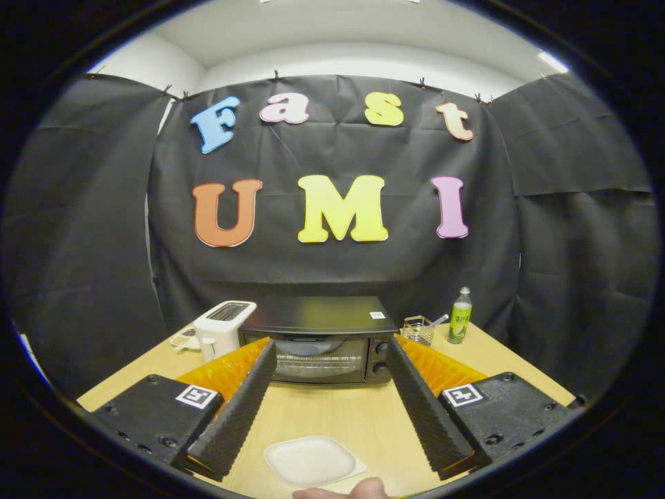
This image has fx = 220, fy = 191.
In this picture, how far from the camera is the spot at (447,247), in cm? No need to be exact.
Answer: The distance from the camera to the spot at (447,247) is 83 cm.
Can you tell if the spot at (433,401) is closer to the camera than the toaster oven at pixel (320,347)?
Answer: yes
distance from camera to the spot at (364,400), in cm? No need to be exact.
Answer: In this image, the depth of the spot at (364,400) is roughly 37 cm.
